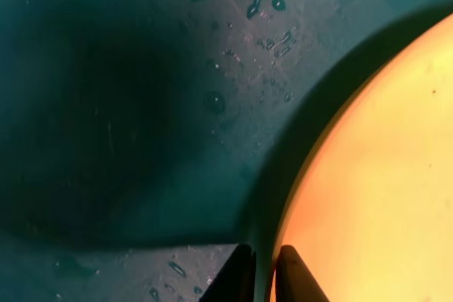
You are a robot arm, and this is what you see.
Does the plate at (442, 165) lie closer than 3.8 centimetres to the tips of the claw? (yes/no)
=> no
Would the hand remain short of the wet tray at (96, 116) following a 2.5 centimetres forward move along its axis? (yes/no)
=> no
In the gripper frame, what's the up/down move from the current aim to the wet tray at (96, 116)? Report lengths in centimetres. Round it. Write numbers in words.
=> up four centimetres
